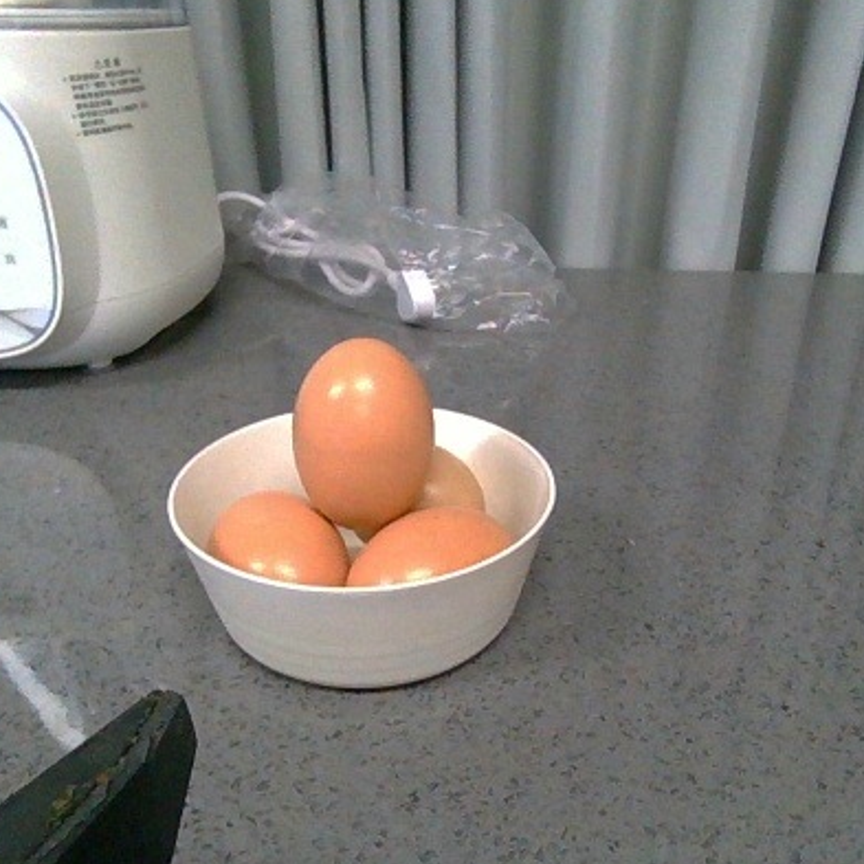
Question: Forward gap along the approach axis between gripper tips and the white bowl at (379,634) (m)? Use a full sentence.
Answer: The gripper's remaining advance to be level with the white bowl at (379,634) is 0.112 meters.

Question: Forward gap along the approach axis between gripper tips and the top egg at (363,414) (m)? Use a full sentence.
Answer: The gripper's remaining advance to be level with the top egg at (363,414) is 0.157 meters.

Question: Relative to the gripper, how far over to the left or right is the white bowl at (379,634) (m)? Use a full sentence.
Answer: Measured sideways from the fingers, the position of the white bowl at (379,634) is 0.030 meters to the left.

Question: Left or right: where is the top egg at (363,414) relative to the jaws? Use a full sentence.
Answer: To grasp the top egg at (363,414), the jaws have to slide left.

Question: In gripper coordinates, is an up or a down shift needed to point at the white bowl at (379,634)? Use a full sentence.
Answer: For pointing at the white bowl at (379,634), the required vertical shift in the gripper frame is down.

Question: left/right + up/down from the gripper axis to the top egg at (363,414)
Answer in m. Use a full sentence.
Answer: The sideways and vertical offset from the gripper's axis to the top egg at (363,414) is 0.037 meters to the left and 0.029 meters down.

